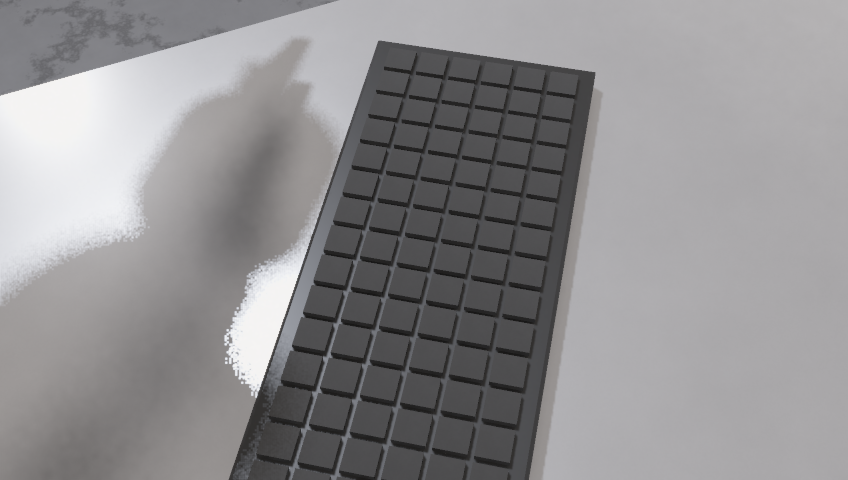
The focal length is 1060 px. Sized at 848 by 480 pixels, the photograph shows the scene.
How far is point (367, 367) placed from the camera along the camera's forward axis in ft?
1.633

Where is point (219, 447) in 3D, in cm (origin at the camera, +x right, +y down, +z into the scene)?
(-9.5, 9.6, 49.3)

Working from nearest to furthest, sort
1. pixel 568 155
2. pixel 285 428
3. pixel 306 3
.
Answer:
pixel 285 428, pixel 568 155, pixel 306 3

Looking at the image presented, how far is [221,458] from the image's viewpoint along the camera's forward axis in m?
0.489

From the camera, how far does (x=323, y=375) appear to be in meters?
0.495

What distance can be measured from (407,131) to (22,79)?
4.360 feet

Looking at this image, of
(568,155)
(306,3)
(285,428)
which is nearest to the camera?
(285,428)

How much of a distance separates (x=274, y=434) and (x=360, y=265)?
99 mm

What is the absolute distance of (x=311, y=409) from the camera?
48.8 cm

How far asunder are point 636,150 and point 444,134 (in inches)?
4.32

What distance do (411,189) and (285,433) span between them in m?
0.152

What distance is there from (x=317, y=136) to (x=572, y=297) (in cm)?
17.5

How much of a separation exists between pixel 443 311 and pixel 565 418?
77mm

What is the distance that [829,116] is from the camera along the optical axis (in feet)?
2.014

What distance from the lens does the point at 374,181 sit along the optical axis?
1.850ft

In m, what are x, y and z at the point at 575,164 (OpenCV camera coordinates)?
(0.082, -0.041, 0.575)

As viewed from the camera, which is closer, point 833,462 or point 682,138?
point 833,462

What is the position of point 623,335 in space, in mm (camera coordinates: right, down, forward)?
(99, 47, 528)

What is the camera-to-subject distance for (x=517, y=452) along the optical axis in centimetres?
47.6

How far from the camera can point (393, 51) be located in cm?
62.2

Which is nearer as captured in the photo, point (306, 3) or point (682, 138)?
point (682, 138)

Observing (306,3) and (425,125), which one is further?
(306,3)

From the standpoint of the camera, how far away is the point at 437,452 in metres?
0.476
